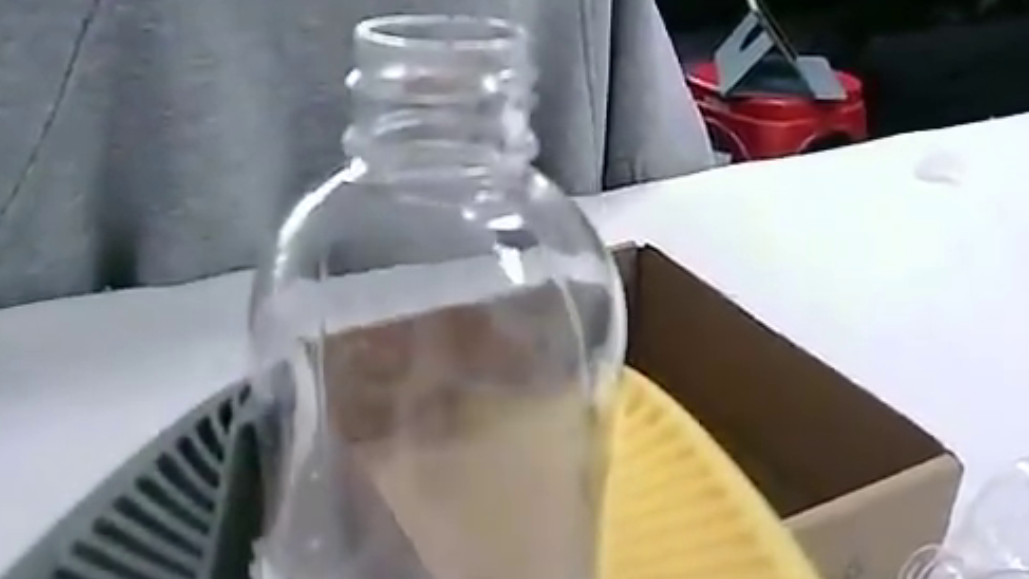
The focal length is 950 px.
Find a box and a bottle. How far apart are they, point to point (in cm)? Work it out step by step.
Box: at (882, 474), depth ≈ 29.2 cm
Bottle: at (440, 313), depth ≈ 9.6 cm
Offset across the image ≈ 16.1 cm
Depth offset = 29.2 − 9.6 = 19.6 cm
Straight-line distance = √(offset across the image² + depth offset²) = √(16.1² + 19.6²) = 25.4 cm
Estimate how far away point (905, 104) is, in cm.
144.3
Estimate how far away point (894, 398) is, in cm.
38.0
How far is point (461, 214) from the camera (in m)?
0.10
